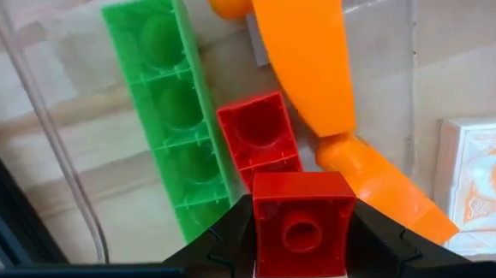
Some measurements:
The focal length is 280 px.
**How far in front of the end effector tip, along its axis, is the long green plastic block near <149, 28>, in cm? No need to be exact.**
4 centimetres along the approach axis.

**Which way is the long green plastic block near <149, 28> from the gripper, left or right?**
Looks like left.

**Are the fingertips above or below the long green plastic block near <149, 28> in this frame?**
The fingertips appear below the long green plastic block near <149, 28> in the frame.

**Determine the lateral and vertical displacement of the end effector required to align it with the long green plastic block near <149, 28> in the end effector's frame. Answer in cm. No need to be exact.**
Move the gripper 7 centimetres left and 7 centimetres up.

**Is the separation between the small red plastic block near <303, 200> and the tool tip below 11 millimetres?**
No

